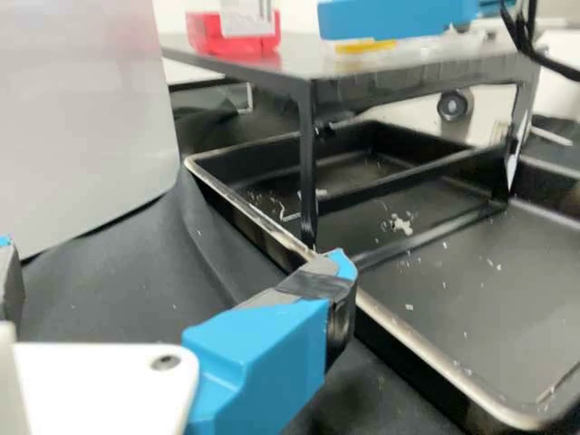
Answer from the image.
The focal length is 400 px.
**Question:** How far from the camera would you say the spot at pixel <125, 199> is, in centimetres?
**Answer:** Approx. 41.2 cm.

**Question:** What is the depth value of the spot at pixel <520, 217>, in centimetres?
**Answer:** Approx. 39.4 cm.

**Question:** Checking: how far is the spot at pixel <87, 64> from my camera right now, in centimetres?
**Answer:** Approx. 34.7 cm.

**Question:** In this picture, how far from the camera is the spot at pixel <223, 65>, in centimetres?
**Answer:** Approx. 33.3 cm.

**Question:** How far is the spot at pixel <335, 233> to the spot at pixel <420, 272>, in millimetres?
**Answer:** Approx. 88 mm.

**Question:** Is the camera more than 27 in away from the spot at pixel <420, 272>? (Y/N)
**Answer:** N.

